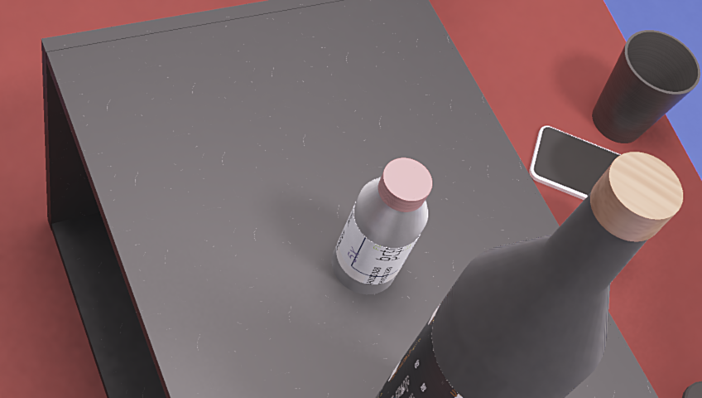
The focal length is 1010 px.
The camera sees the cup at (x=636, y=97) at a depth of 107.5 cm.
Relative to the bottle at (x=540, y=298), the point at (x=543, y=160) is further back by 66.8 cm.
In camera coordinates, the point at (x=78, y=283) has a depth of 89.5 cm.
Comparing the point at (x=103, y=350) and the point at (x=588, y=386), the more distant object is the point at (x=103, y=350).
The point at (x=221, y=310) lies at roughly 64.5 cm from the camera.
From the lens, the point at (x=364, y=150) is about 73.8 cm away.
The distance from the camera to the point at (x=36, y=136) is 97.8 cm.
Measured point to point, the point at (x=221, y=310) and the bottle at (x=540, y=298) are 27.0 cm apart.
